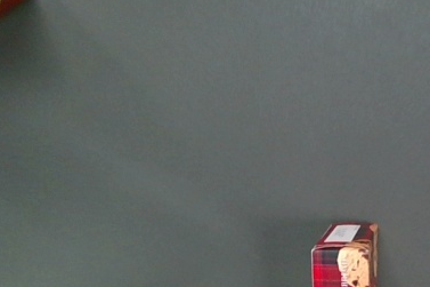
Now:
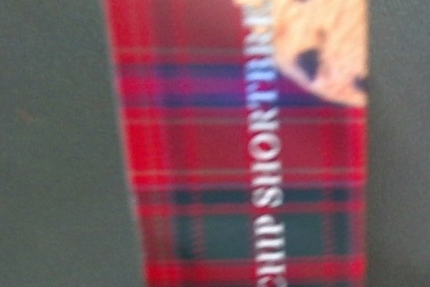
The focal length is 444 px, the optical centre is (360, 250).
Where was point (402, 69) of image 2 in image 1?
[393, 241]
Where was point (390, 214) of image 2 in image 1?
out of view
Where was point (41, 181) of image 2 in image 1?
[261, 279]
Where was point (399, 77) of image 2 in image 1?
[392, 244]
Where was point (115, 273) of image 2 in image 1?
out of view
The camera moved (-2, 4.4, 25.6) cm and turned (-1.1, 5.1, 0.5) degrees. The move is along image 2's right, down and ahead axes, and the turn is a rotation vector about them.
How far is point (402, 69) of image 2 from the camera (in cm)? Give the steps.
Same point in image 1: (393, 241)
Lens distortion: small
Corrected for the turn = (393, 241) rotated by (1.1, -5.1, -0.5) degrees = (353, 232)
Disparity in y = 232 - 69 = 163 px
Pixels from centre = 232 - 250 = -18 px
Depth = (focal length × move down - pixels from centre × move ahead) / disparity = (444 × 4.4 - (-18) × 25.6) / 163 = (1953.6 - (-460.8)) / 163 = 2414.4 / 163 = 14.8 cm
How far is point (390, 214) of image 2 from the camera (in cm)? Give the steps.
Same point in image 1: out of view, so can't triangulate
Estimated depth ≈ 16.1 cm
